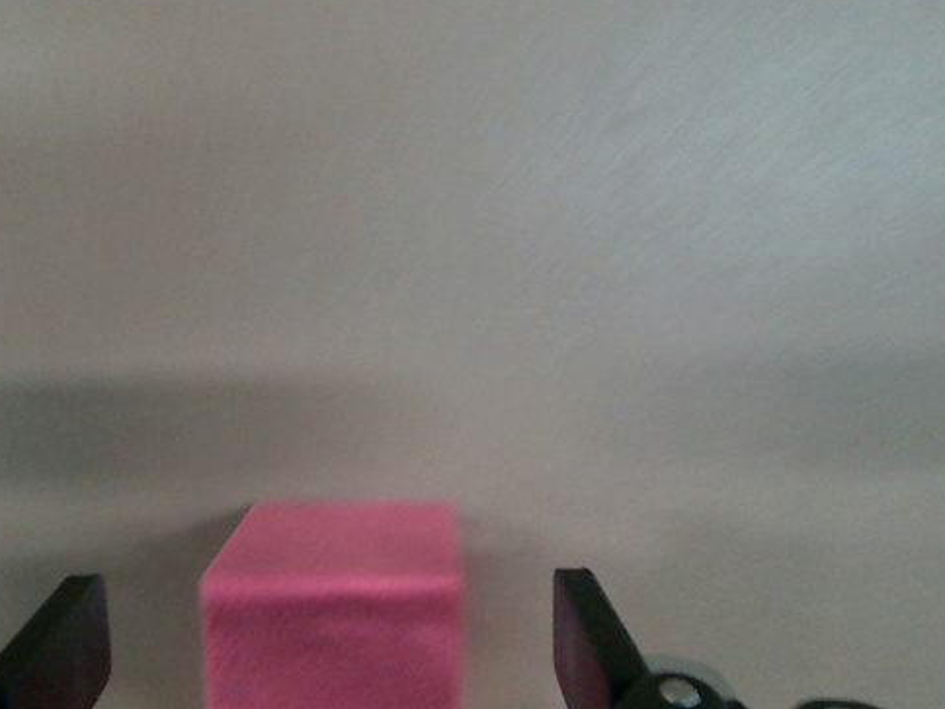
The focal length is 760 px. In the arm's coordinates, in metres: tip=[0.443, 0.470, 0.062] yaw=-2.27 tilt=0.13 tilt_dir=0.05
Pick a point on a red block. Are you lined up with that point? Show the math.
Red block: pixel (330, 645)
Spot straight below the gripper: (334, 579)
Gap right in the image: about 0.000 m
Gap up in the image: about -0.013 m
Image right, in the arm's axes = (cos(yaw), sin(yaw)) = (cos(-2.27), sin(-2.27)) = (-0.644, -0.765)
Image up, in the arm's axes = (-sin(yaw), cos(yaw)) = (0.765, -0.644)
Move = gap right * image right + gap up * image up = 0.000 * (-0.644, -0.765) + (-0.013) * (0.765, -0.644) = (-0.010, 0.008) m
Target = tip + move = (0.443, 0.470) + (-0.010, 0.008) = (0.433, 0.478) m
Distance to move = sqrt((-0.010)^2 + 0.008^2) = 0.013 m
Lined up (within 0.02 m)? 0.013 < 0.02, so yes
